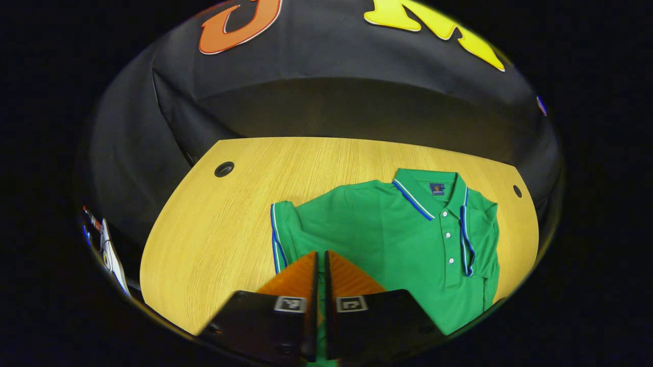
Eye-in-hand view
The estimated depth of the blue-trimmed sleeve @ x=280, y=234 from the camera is 21 cm.
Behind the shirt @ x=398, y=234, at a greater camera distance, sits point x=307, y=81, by 5 cm.
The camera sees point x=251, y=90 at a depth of 28 cm.
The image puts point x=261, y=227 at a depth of 22 cm.
